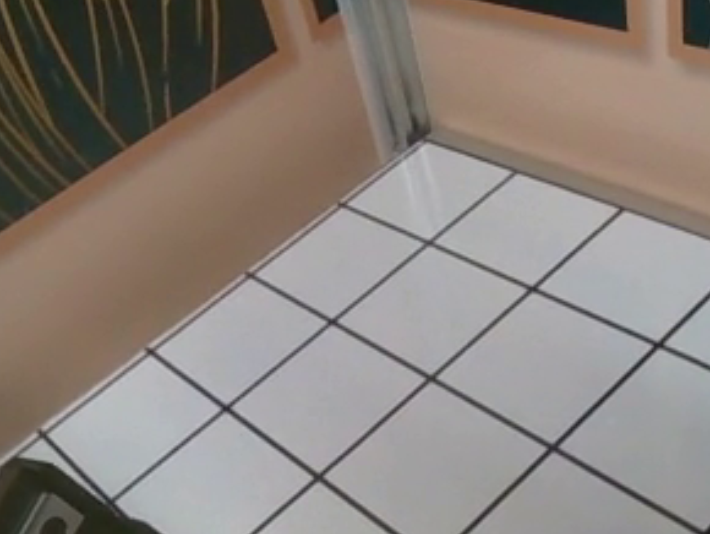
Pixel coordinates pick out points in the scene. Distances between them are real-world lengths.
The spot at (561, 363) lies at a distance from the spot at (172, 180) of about 0.34 metres.
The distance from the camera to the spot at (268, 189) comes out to 0.84 metres.
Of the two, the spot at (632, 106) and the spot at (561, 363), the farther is the spot at (632, 106).
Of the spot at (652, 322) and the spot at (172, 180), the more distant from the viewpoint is the spot at (172, 180).
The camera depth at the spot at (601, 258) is 0.68 metres.
